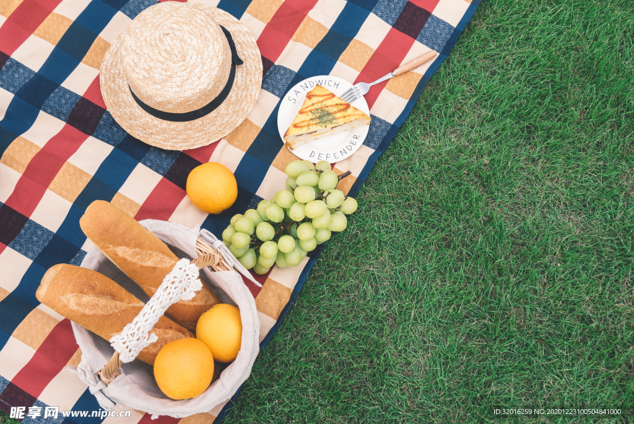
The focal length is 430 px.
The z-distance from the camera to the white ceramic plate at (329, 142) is 0.781m.
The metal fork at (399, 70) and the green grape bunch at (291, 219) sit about 0.356m from each other.
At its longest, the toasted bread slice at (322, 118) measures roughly 0.137m.
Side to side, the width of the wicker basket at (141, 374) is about 0.275m.
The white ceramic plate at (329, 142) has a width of 0.161m.
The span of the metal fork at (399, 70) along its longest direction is 0.197m.
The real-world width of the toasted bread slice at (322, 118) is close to 0.087m.
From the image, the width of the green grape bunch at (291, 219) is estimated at 0.106m.
